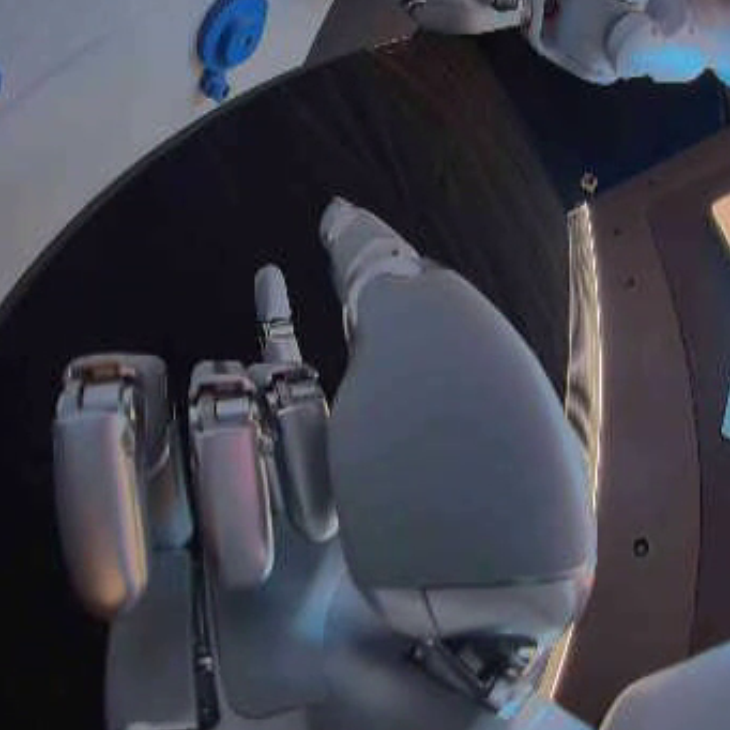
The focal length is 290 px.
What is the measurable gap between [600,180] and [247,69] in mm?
3213

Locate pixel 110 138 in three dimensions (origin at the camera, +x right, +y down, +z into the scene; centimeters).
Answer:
(-16.1, -11.1, 11.5)

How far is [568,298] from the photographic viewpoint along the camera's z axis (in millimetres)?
2091

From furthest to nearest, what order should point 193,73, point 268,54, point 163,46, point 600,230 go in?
point 600,230, point 268,54, point 193,73, point 163,46

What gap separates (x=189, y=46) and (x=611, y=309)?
100.75 inches

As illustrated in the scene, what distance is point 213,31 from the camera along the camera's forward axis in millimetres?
118

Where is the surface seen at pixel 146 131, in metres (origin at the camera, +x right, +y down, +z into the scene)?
(-0.157, -0.131, 0.143)

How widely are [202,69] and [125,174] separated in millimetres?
87

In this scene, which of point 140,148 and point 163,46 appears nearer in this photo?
point 163,46

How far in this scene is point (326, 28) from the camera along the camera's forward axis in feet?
0.771

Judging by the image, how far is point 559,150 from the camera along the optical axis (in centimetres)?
197.0

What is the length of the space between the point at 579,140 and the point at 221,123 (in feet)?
9.752

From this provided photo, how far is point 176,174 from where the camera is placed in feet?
0.654

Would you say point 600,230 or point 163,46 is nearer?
point 163,46

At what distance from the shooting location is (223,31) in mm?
123

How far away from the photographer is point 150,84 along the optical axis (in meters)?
0.115

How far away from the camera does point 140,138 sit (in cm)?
14.2

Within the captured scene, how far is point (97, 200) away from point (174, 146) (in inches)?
3.22

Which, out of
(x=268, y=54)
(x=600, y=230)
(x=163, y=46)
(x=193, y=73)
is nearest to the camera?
(x=163, y=46)

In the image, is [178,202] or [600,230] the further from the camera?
[600,230]

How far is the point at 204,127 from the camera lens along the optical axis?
21.0cm

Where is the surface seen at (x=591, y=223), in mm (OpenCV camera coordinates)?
(2142, -998, 2104)

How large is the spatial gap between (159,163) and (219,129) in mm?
71
